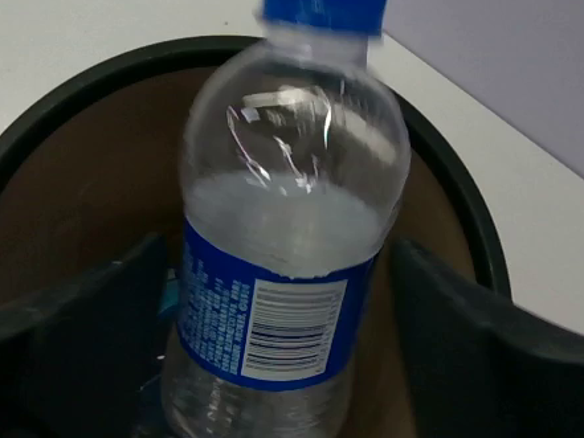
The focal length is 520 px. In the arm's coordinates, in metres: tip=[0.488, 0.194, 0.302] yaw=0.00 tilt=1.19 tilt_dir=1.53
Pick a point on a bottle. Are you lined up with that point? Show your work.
Bottle: at (252, 361)
Spot straight below the gripper: (274, 246)
Offset right in the picture ≈ -0.005 m
Offset up in the picture ≈ -0.031 m
Picture right, in the arm's axes = (cos(yaw), sin(yaw)) = (cos(0.00), sin(0.00)) = (1.000, 0.000)
Picture up, in the arm's axes = (-sin(yaw), cos(yaw)) = (0.000, 1.000)
Move = offset right × picture right + offset up × picture up = -0.005 × (1.000, 0.000) + (-0.031) × (0.000, 1.000) = (-0.005, -0.031) m
Goal = tip + move = (0.488, 0.194) + (-0.005, -0.031) = (0.483, 0.163) m
Distance to move = √((-0.005)² + (-0.031)²) = 0.031 m
Lined up (within 0.02 m)? 0.031 ≥ 0.02, so no
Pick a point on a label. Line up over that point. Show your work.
Label: at (264, 330)
Spot straight below the gripper: (274, 246)
Offset right in the picture ≈ -0.002 m
Offset up in the picture ≈ -0.023 m
Picture right, in the arm's axes = (cos(yaw), sin(yaw)) = (cos(0.00), sin(0.00)) = (1.000, 0.000)
Picture up, in the arm's axes = (-sin(yaw), cos(yaw)) = (0.000, 1.000)
Move = offset right × picture right + offset up × picture up = -0.002 × (1.000, 0.000) + (-0.023) × (0.000, 1.000) = (-0.002, -0.023) m
Goal = tip + move = (0.488, 0.194) + (-0.002, -0.023) = (0.486, 0.171) m
Distance to move = √((-0.002)² + (-0.023)²) = 0.023 m
Lined up to begin with (within 0.02 m)? 0.023 ≥ 0.02, so no
